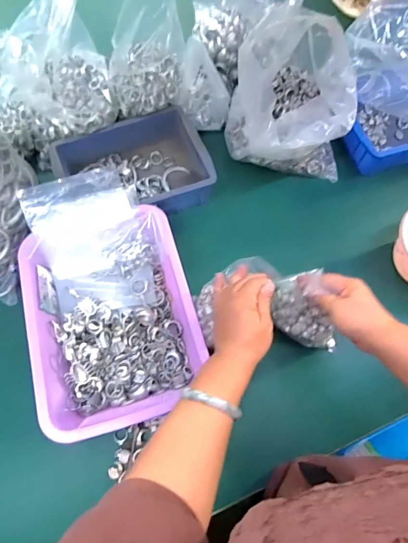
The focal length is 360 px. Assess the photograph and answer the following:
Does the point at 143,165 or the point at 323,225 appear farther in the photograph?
the point at 323,225

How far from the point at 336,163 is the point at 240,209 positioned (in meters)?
0.221

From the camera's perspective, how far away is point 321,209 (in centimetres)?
75.9

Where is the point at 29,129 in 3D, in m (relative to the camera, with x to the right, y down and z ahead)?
(-0.313, -0.254, 0.648)

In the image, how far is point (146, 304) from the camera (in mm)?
543

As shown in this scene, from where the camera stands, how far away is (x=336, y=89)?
56.8 centimetres

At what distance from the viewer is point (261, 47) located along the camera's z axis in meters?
0.662

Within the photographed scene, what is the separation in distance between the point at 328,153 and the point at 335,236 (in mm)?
189

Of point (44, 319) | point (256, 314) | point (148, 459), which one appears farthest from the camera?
point (44, 319)

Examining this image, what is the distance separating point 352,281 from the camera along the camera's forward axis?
0.447 m

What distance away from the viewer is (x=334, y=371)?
1.868 feet

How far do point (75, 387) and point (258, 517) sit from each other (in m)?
0.336

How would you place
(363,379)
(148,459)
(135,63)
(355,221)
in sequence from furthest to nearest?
1. (355,221)
2. (135,63)
3. (363,379)
4. (148,459)

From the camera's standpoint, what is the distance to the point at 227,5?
0.721 meters

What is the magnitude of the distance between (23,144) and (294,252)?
587mm

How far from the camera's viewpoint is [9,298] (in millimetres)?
580

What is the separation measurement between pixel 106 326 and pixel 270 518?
37.1 cm

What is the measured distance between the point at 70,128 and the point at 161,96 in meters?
0.165

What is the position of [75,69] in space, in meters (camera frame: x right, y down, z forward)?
(-0.229, -0.361, 0.643)

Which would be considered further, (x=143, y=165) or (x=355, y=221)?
(x=355, y=221)

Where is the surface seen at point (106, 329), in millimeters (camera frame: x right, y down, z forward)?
(-145, 87, 536)

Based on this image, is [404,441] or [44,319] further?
[404,441]

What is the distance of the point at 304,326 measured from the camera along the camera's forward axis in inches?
20.36
